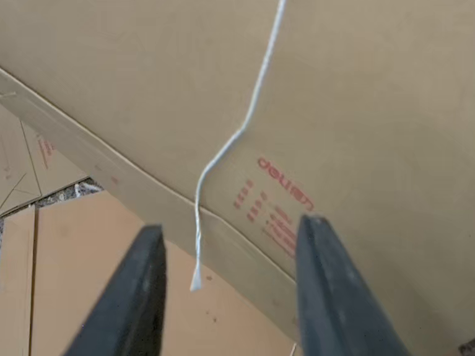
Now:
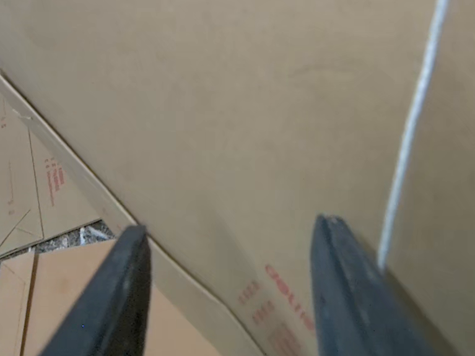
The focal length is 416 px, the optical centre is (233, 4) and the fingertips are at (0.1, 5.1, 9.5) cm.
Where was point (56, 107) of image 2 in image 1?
[47, 72]
